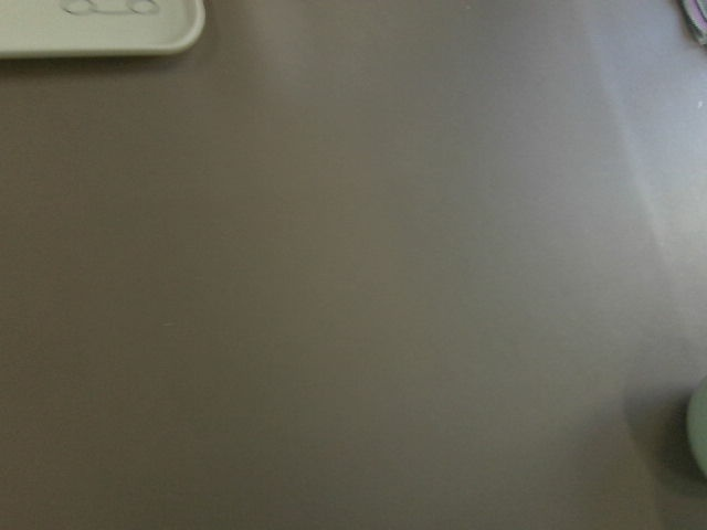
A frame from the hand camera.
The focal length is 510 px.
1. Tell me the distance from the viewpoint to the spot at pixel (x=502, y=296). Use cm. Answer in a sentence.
The spot at pixel (x=502, y=296) sits 38.6 centimeters from the camera.
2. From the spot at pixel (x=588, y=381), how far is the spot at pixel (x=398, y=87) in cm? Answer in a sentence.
The 3D distance between the spot at pixel (x=588, y=381) and the spot at pixel (x=398, y=87) comes to 26.6 centimeters.
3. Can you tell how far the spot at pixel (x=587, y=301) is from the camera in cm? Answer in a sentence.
Seen from the camera, the spot at pixel (x=587, y=301) lies at a depth of 40.5 centimeters.
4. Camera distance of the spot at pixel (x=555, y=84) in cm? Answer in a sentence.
From where the picture was taken, the spot at pixel (x=555, y=84) is about 45.6 centimeters away.
